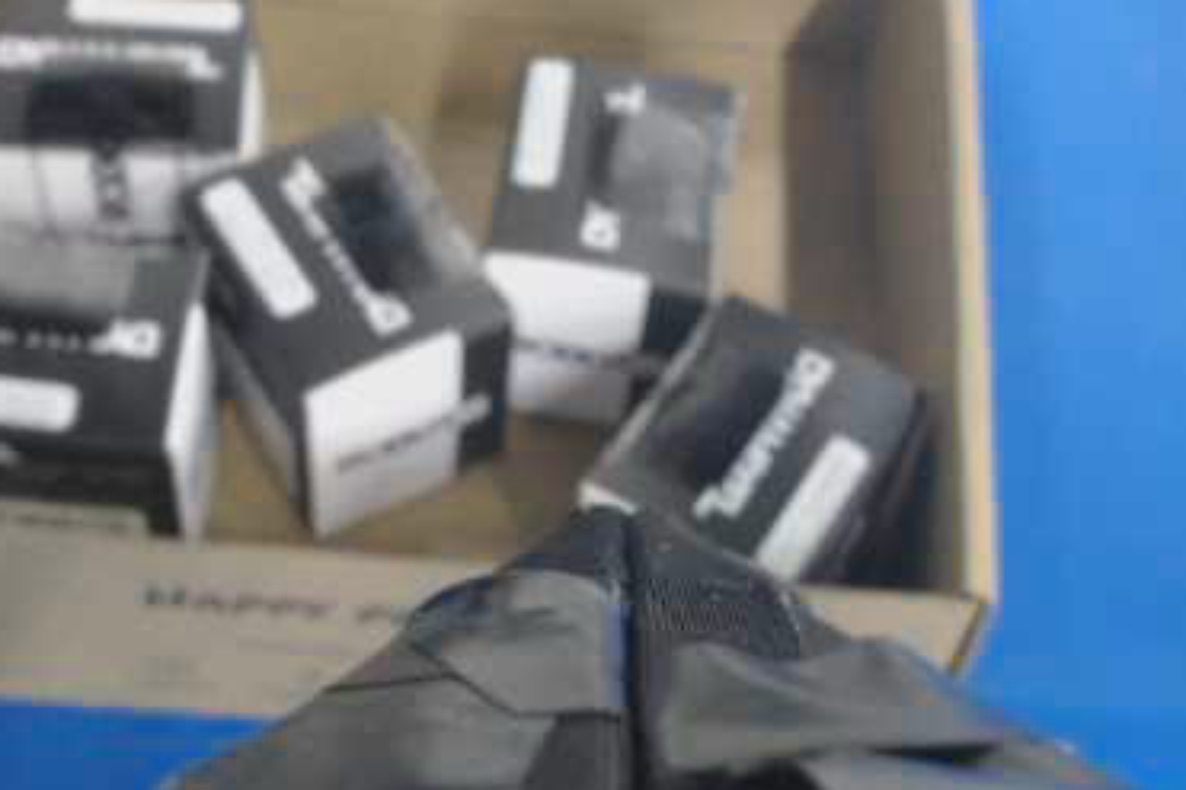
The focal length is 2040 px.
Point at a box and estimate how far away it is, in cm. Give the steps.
Pixel: (366, 334)
Edge pixels: (277, 154), (435, 486)
Size in the image = √((435 - 277)² + (486 - 154)²) = 368 px
Physical size ≈ 7.8 cm
Distance = focal length × physical size / size in the image = 2040 × 7.8 / 368 = 43.2 cm
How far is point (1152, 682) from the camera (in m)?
0.444
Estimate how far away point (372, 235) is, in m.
0.419
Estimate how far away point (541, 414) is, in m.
0.462
